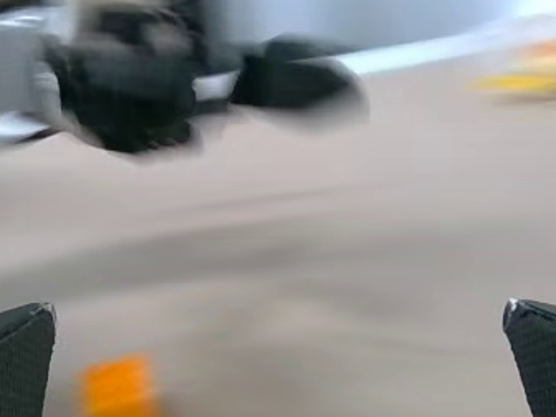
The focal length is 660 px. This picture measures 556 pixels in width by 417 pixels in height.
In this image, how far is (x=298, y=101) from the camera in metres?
0.336

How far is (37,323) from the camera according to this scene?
88mm

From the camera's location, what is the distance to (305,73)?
0.335 meters

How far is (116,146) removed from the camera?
13.24 inches

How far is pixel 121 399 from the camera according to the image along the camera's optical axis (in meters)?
0.276

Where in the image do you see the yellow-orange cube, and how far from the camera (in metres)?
(124, 411), 0.275 metres

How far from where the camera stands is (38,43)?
360mm

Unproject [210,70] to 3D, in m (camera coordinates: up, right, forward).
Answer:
(0.067, -0.033, 0.325)

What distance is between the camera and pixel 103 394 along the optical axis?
0.913 ft

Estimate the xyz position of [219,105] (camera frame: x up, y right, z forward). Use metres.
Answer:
(0.052, -0.030, 0.339)

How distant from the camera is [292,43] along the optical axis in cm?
34.7
